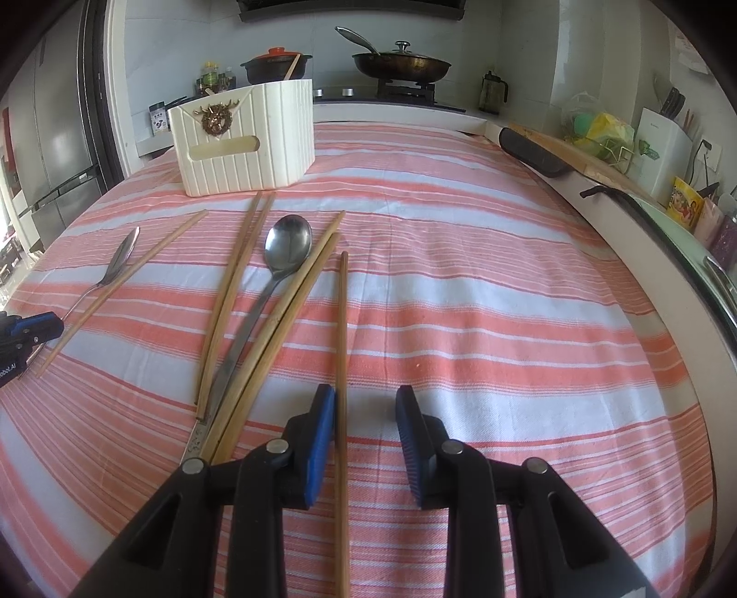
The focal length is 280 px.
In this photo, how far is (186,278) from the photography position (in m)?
0.180

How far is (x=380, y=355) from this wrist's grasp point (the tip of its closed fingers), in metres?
0.023

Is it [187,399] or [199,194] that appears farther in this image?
[199,194]

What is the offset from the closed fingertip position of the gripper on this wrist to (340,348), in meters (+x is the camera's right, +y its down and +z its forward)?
(-0.013, -0.021, 0.016)

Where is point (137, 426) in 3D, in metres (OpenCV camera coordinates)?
(-0.118, 0.056, 0.104)

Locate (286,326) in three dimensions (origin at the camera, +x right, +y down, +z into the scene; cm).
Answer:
(-4.3, 0.5, 15.2)

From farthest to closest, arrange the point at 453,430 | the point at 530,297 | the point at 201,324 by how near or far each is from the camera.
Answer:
the point at 530,297
the point at 201,324
the point at 453,430

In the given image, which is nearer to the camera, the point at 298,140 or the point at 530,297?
the point at 530,297

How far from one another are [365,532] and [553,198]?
454 millimetres

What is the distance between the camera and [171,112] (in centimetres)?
19.9

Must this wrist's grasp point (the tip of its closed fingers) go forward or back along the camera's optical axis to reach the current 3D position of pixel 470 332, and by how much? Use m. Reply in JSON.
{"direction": "forward", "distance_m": 0.021}

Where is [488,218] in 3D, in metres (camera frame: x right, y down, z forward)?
(0.121, -0.097, 0.246)

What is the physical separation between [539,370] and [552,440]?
42 millimetres

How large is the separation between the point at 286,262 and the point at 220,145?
0.630 feet

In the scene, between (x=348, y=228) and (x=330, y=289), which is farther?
(x=348, y=228)

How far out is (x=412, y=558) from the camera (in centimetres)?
7.6

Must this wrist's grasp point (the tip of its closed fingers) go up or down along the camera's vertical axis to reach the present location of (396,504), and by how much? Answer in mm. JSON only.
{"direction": "down", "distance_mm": 37}

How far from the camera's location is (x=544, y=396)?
12.4cm

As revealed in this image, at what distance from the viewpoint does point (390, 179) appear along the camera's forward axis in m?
0.292

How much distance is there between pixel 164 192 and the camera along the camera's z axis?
0.302m

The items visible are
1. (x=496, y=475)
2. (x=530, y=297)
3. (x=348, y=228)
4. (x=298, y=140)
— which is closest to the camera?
(x=496, y=475)

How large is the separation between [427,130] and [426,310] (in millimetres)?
580

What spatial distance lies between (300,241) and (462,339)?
12.2 cm

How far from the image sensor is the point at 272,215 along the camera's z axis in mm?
239

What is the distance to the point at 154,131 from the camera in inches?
22.19

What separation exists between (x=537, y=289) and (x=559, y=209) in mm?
224

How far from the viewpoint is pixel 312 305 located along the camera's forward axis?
0.165 m
